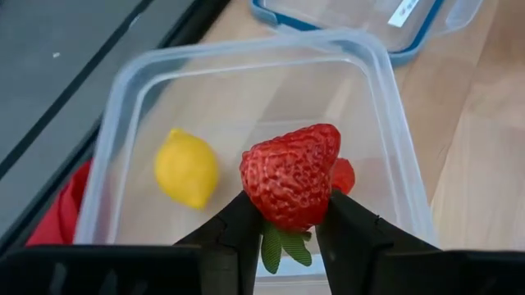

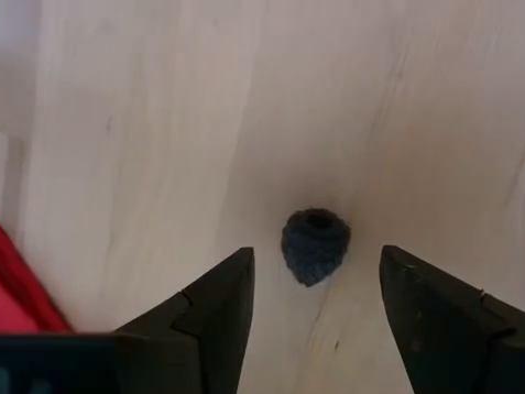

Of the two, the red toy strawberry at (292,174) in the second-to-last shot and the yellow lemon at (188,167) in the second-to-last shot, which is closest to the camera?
red toy strawberry
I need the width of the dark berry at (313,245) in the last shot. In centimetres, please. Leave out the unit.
2.2
